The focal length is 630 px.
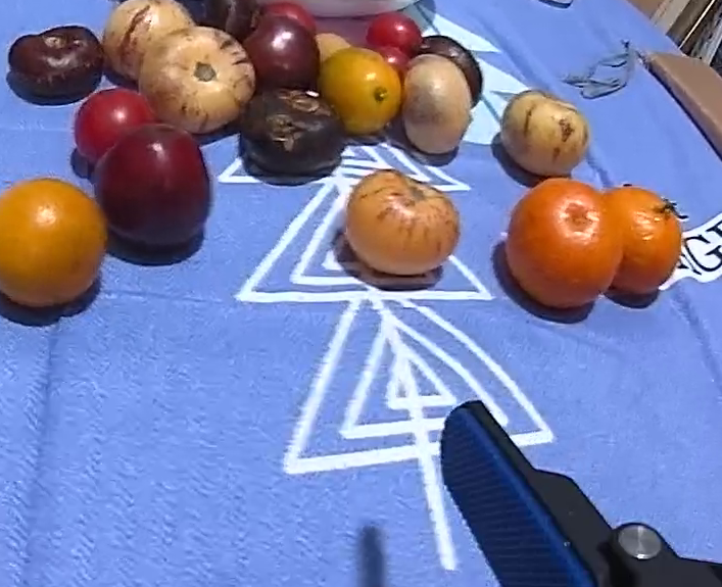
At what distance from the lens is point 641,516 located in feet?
0.601

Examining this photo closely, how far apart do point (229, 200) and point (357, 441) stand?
104 mm

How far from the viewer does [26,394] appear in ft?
0.483

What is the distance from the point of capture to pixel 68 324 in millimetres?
166

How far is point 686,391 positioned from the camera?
8.93 inches

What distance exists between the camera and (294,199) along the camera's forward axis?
0.235m

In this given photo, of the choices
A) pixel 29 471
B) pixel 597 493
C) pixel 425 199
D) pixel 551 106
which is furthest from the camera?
pixel 551 106

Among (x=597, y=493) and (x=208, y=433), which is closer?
(x=208, y=433)

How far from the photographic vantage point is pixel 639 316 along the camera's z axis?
248 mm

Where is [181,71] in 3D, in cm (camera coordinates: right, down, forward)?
(-6.7, -8.5, 22.3)

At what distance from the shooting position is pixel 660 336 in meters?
0.244

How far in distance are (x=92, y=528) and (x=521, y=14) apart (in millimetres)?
467

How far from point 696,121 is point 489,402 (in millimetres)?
360

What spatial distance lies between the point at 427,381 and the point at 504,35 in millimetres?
306

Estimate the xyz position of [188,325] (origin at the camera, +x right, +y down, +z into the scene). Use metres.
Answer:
(-0.050, 0.010, 0.179)

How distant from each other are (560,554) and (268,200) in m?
0.178

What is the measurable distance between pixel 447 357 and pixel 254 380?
0.063m

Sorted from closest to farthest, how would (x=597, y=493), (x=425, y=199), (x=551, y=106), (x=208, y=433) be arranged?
(x=208, y=433) < (x=597, y=493) < (x=425, y=199) < (x=551, y=106)

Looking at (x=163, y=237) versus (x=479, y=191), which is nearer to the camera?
(x=163, y=237)

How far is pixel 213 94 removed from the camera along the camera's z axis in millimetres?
230

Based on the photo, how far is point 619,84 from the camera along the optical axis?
1.355 feet

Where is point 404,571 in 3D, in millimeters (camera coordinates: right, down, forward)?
(15, 70, 150)

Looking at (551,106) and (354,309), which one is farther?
(551,106)
